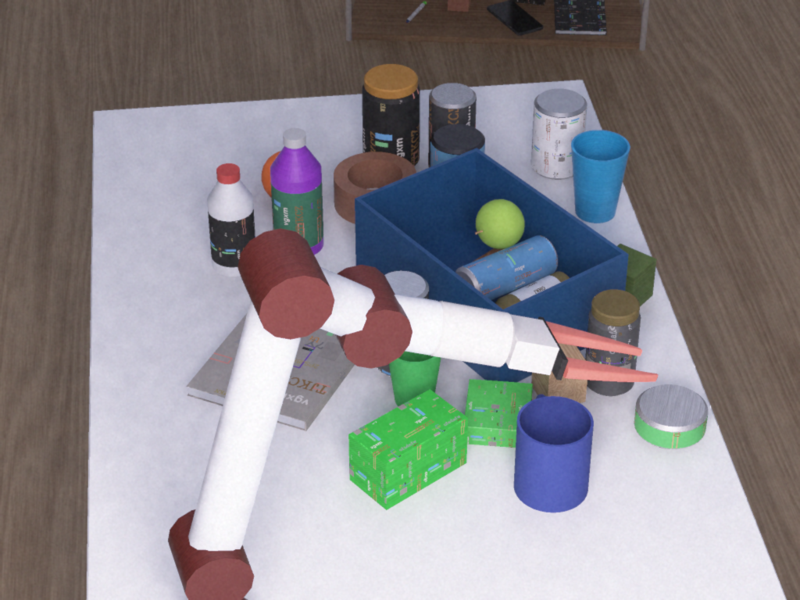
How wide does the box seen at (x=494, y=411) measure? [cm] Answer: 6 centimetres
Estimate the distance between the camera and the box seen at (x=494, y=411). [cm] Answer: 219 centimetres
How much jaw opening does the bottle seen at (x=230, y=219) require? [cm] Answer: 6 centimetres
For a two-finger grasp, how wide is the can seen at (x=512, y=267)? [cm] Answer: 5 centimetres
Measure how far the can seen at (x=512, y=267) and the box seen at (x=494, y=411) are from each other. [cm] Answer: 22 centimetres
